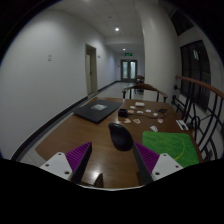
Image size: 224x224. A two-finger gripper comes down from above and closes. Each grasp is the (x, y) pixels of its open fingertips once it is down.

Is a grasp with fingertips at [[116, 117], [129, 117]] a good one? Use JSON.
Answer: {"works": false, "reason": "misses"}

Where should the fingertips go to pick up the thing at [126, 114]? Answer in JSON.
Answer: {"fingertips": [[115, 113], [130, 114]]}

